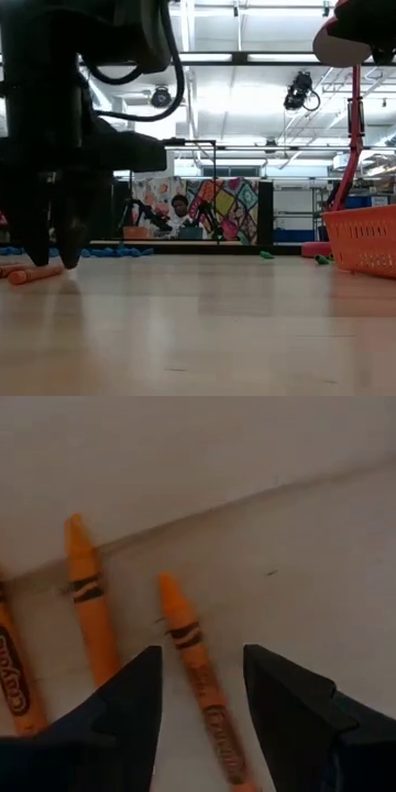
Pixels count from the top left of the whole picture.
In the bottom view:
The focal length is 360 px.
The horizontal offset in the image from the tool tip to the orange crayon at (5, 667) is 6.3 centimeters to the left.
